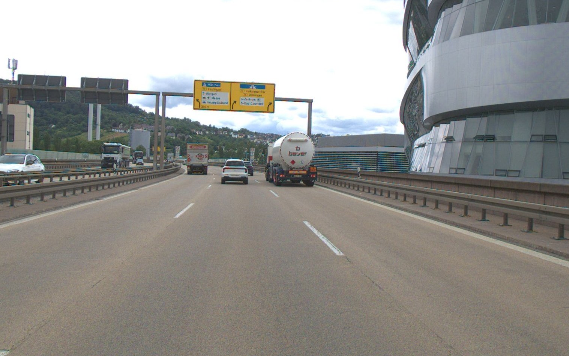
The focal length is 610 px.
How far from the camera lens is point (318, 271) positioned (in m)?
8.85

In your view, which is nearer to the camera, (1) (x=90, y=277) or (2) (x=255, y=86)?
(1) (x=90, y=277)

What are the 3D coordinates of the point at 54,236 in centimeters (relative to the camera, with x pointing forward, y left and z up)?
(1227, 471, -114)

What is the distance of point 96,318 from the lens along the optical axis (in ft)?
19.8

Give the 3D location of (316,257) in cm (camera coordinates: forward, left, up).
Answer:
(1019, -54, -125)

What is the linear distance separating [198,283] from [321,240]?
485 centimetres

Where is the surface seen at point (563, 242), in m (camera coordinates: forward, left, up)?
(11.81, -5.32, -1.17)

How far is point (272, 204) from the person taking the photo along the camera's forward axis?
2298 centimetres

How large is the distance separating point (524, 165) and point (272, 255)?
5944 cm

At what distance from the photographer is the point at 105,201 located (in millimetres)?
23059

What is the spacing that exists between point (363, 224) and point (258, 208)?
5.41 m

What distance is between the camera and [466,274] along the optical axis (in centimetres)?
887

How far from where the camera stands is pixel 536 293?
757cm

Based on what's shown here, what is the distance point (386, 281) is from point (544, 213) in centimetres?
598

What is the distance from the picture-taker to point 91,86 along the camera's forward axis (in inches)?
2309

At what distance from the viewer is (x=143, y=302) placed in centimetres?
674

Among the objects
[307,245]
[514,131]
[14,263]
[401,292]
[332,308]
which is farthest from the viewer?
[514,131]

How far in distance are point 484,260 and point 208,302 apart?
17.2ft

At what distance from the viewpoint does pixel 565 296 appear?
735 cm

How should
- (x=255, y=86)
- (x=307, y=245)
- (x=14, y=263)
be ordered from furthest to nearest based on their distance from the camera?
(x=255, y=86), (x=307, y=245), (x=14, y=263)

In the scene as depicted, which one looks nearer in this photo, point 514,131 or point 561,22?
point 561,22

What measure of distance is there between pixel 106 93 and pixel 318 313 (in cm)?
5611
